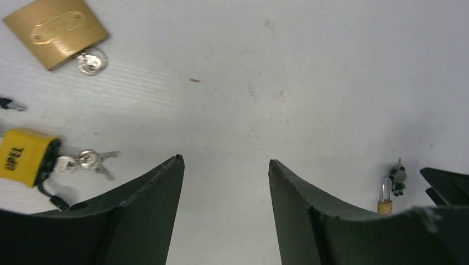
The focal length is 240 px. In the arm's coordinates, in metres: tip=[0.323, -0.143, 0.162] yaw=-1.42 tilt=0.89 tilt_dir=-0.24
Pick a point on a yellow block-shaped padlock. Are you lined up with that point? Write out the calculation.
Yellow block-shaped padlock: at (21, 157)
Spot straight below the gripper: (176, 139)
Gap right in the image ≈ -0.140 m
Gap up in the image ≈ -0.009 m
Image right, in the arm's axes = (cos(yaw), sin(yaw)) = (cos(-1.42), sin(-1.42)) = (0.150, -0.989)
Image up, in the arm's axes = (-sin(yaw), cos(yaw)) = (0.989, 0.150)
Move = gap right * image right + gap up * image up = -0.140 * (0.150, -0.989) + (-0.009) * (0.989, 0.150) = (-0.030, 0.137) m
New position = tip + move = (0.323, -0.143) + (-0.030, 0.137) = (0.293, -0.006) m
Length of the move = sqrt((-0.030)^2 + 0.137^2) = 0.140 m
Lined up (within 0.02 m)? 0.140 >= 0.02, so no
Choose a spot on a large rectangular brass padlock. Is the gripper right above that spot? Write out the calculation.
Large rectangular brass padlock: at (55, 31)
Spot straight below the gripper: (176, 139)
Gap right in the image ≈ -0.112 m
Gap up in the image ≈ 0.105 m
Image right, in the arm's axes = (cos(yaw), sin(yaw)) = (cos(-1.42), sin(-1.42)) = (0.150, -0.989)
Image up, in the arm's axes = (-sin(yaw), cos(yaw)) = (0.989, 0.150)
Move = gap right * image right + gap up * image up = -0.112 * (0.150, -0.989) + 0.105 * (0.989, 0.150) = (0.087, 0.127) m
New position = tip + move = (0.323, -0.143) + (0.087, 0.127) = (0.410, -0.016) m
Length of the move = sqrt(0.087^2 + 0.127^2) = 0.154 m
Lined up (within 0.02 m)? 0.154 >= 0.02, so no
